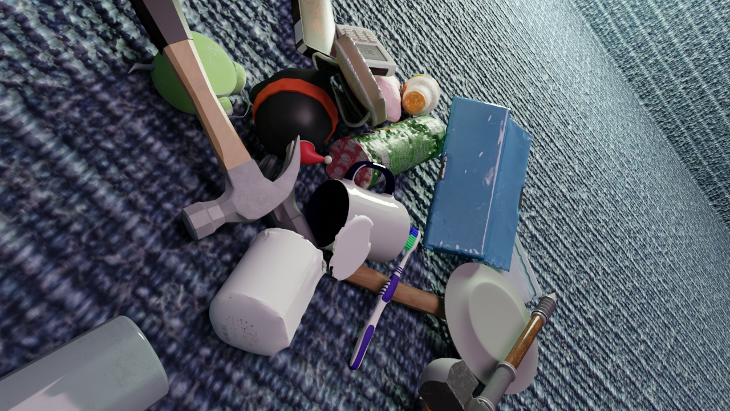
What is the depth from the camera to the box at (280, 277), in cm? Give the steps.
Edge pixels: (359, 215), (238, 348)
Actual span parallel to the image plane ≈ 17.2 cm
Span in the image = sqrt((359 - 238)^2 + (348 - 215)^2) = 180 px
Focal length ≈ 520 px
Distance = focal length * actual span / span in the image = 520 * 17.2 / 180 = 49.7 cm
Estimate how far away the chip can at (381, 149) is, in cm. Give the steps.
Edge pixels: (326, 169), (445, 133)
Actual span parallel to the image plane ≈ 17.5 cm
Span in the image = sqrt((445 - 326)^2 + (169 - 133)^2) = 124 px
Distance = focal length * actual span / span in the image = 520 * 17.5 / 124 = 73.4 cm
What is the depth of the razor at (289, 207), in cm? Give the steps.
Edge pixels: (273, 154), (303, 237)
Actual span parallel to the image plane ≈ 9.6 cm
Span in the image = sqrt((303 - 273)^2 + (237 - 154)^2) = 88 px
Distance = focal length * actual span / span in the image = 520 * 9.6 / 88 = 56.7 cm
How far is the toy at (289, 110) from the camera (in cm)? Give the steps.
Edge pixels: (302, 69), (302, 164)
Actual span parallel to the image plane ≈ 10.8 cm
Span in the image = 164 - 69 = 95 px
Distance = focal length * actual span / span in the image = 520 * 10.8 / 95 = 59.1 cm
